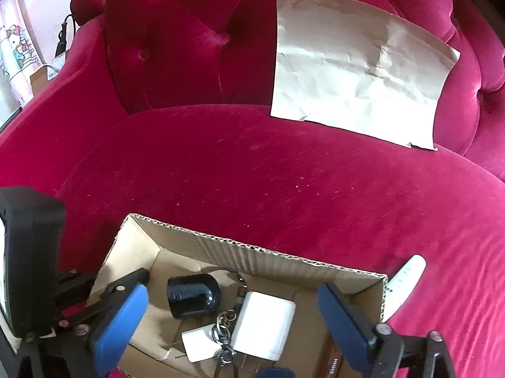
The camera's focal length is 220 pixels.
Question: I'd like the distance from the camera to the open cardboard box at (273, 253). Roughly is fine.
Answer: Looks like 14 centimetres.

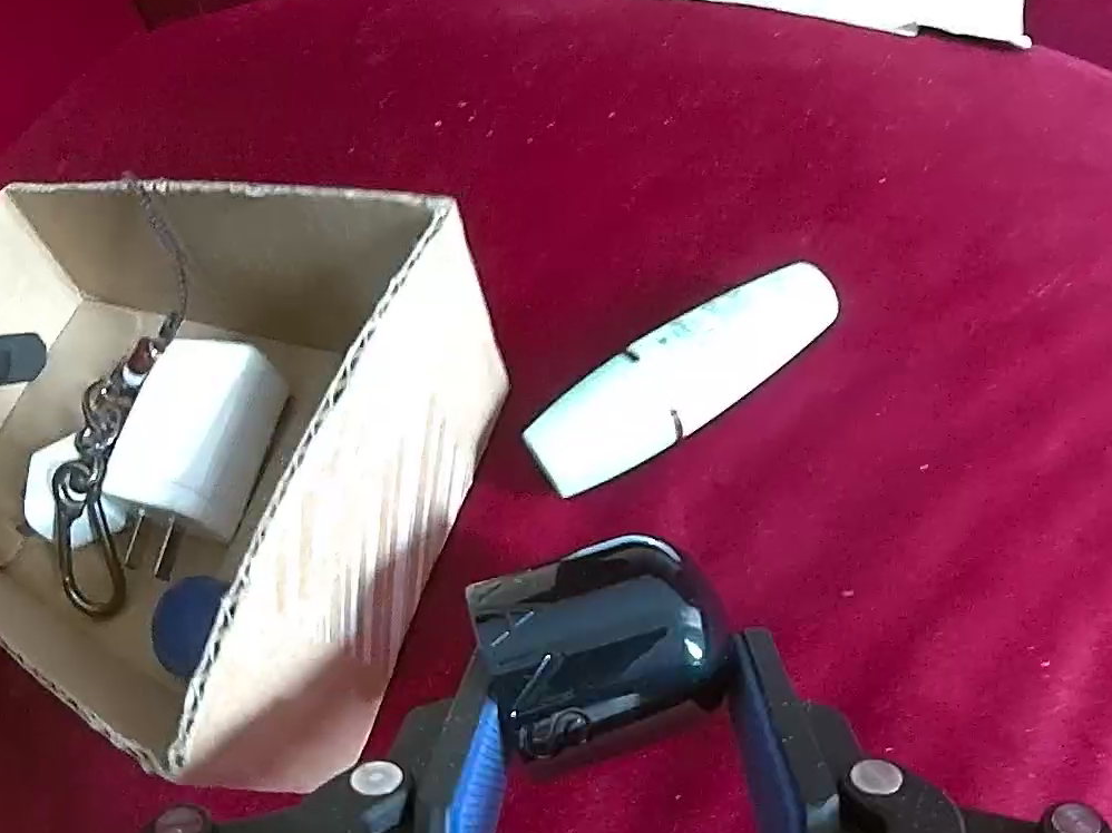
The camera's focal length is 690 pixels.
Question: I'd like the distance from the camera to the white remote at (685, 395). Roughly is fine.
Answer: Looks like 16 centimetres.

